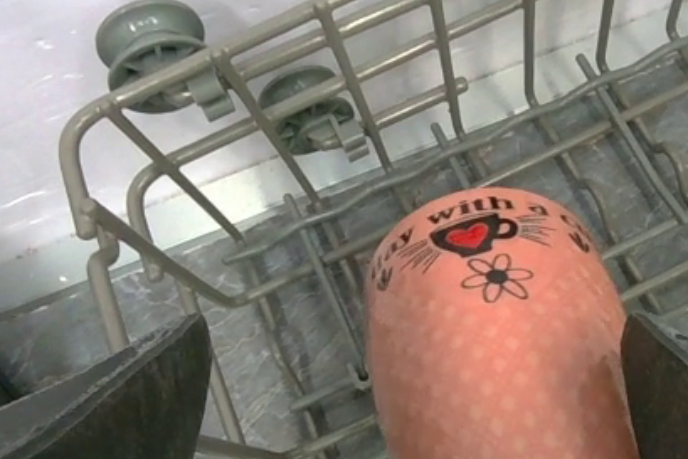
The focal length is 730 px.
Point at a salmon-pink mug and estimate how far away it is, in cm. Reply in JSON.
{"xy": [495, 306], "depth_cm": 14.7}
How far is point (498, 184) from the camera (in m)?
0.261
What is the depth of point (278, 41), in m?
0.212
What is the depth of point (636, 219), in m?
0.251
